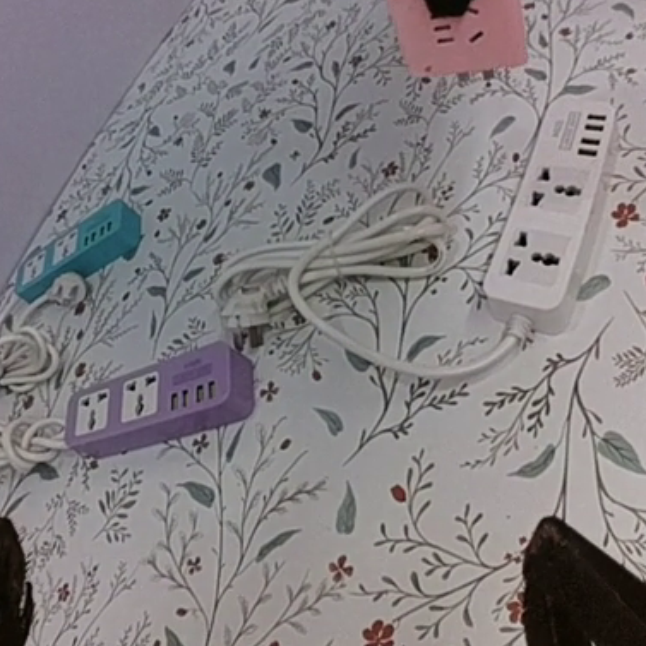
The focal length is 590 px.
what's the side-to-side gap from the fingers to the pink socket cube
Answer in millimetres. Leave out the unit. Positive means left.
-95
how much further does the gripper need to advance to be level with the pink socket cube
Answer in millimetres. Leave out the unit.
198
